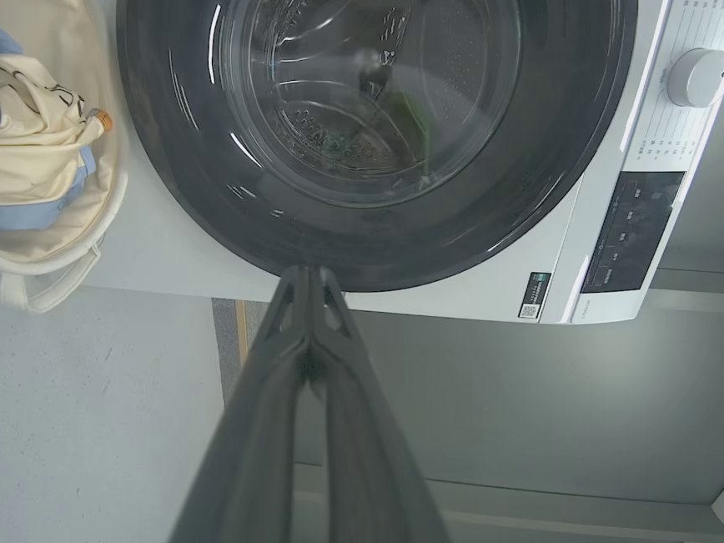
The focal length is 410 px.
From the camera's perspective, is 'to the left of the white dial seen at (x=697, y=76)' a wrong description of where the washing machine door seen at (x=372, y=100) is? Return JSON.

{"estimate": "no"}

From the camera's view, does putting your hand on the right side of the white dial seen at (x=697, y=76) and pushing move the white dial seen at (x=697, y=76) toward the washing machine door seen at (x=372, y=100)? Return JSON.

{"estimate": "yes"}

